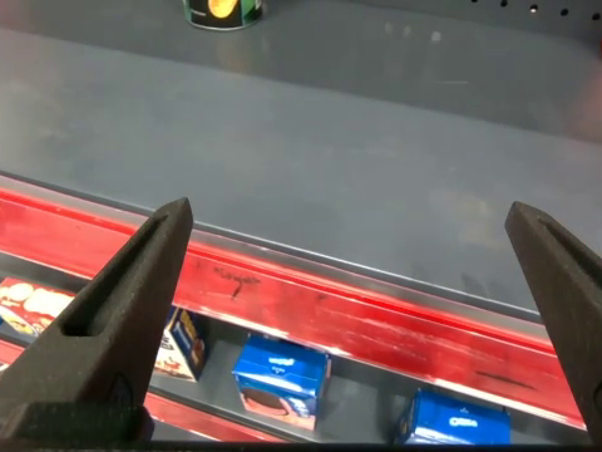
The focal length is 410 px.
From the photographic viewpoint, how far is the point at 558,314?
94 mm

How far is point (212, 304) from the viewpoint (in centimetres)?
21.3

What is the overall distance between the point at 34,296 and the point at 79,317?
52.1 centimetres

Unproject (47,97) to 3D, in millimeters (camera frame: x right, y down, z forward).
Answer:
(-161, -82, 270)

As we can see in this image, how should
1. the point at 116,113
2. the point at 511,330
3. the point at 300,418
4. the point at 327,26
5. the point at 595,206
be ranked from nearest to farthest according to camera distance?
the point at 511,330 → the point at 595,206 → the point at 116,113 → the point at 327,26 → the point at 300,418

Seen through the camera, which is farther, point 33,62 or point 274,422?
point 274,422

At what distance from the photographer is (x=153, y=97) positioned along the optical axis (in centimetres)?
27.1

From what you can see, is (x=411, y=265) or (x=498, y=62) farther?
(x=498, y=62)

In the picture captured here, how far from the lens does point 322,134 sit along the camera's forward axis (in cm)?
24.7

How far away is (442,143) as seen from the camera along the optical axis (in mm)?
243

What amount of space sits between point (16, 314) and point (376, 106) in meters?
0.507

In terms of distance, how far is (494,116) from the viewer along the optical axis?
0.858 feet

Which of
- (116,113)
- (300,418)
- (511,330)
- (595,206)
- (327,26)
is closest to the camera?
(511,330)

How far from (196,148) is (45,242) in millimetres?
95

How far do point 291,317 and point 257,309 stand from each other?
18mm

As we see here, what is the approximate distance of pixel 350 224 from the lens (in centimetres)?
20.4

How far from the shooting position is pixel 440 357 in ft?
0.611

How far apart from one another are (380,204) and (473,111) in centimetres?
10.9

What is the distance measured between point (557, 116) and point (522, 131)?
1.36 inches

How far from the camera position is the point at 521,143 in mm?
244

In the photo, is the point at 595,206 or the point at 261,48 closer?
the point at 595,206

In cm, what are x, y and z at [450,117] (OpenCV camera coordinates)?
(9.6, -7.0, 26.0)

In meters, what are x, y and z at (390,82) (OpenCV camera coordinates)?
(0.063, -0.100, 0.285)
